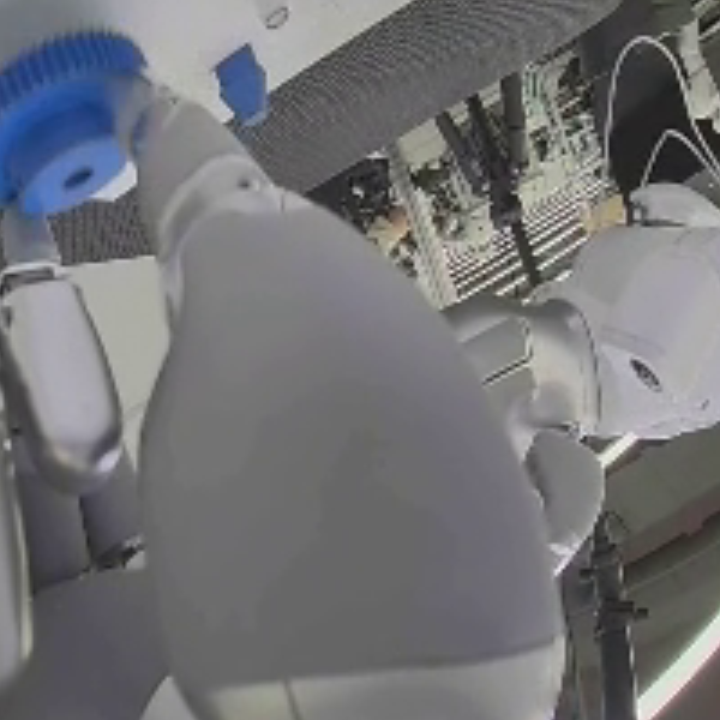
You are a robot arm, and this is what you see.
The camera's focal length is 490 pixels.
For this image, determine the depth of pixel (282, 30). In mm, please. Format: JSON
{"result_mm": 183}

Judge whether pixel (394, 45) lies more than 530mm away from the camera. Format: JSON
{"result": false}

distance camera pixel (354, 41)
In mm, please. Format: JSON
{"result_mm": 248}

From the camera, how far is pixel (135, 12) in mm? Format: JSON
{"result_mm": 120}

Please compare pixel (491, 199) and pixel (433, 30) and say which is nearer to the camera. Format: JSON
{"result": "pixel (433, 30)"}

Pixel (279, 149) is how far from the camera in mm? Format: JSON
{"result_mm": 364}

